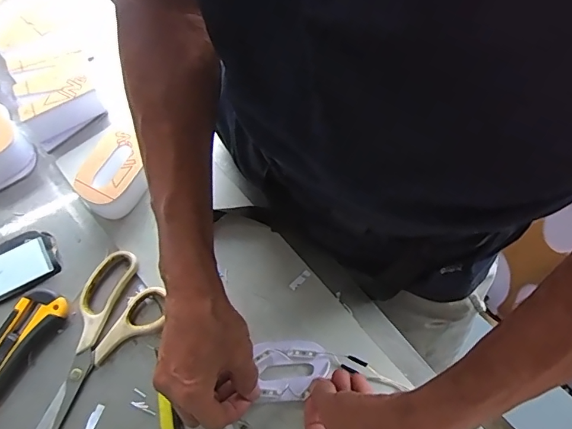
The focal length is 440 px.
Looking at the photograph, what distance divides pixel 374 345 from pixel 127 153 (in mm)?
314

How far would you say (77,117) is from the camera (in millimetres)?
493

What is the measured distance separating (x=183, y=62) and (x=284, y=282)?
231 mm

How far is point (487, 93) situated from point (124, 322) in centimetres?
36.0

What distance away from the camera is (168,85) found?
0.319m

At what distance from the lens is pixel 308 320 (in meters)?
0.435

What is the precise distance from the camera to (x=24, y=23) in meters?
0.510

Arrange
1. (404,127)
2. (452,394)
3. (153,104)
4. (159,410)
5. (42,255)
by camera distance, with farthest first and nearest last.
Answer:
(42,255) → (159,410) → (153,104) → (452,394) → (404,127)

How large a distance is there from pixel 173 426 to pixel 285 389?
0.104 meters

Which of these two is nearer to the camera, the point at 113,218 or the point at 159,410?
the point at 159,410

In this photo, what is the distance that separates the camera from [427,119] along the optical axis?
0.812ft

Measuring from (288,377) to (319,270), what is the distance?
4.28 inches

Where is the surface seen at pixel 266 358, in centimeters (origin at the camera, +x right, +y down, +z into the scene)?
(-1.9, 13.6, 41.5)

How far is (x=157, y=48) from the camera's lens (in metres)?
0.315

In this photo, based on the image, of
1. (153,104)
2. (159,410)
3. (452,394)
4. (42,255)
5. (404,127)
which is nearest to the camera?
(404,127)

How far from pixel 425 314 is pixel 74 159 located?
1.430ft

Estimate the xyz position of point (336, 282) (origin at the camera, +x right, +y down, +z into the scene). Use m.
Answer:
(0.051, 0.070, 0.453)

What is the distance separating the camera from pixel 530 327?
0.947 ft

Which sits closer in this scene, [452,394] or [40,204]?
[452,394]

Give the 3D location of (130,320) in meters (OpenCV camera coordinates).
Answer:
(-0.151, 0.102, 0.424)

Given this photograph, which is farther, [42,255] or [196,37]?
[42,255]

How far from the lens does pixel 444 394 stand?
29.4 cm

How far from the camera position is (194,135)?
0.335 m
